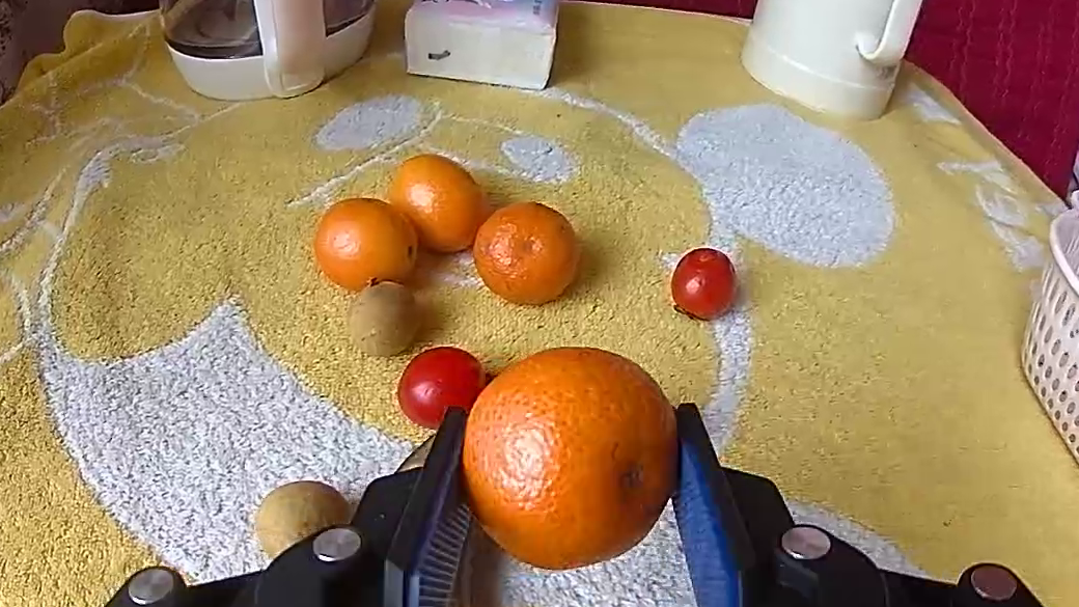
If a gripper is opened to exactly fit the orange at <568, 447> and then used on the tissue pack, would the opening be too wide or too narrow?
Too narrow.

Which is more likely to get stuck when fed through a small hole, the orange at <568, 447> or the tissue pack?
The tissue pack.

If the gripper ignored the item closer to the image's top edge, which of the orange at <568, 447> or the tissue pack would it pick?
The orange.

Were the two exactly the same model, which would appear bigger in this gripper's view, the orange at <568, 447> or the tissue pack?
The orange.

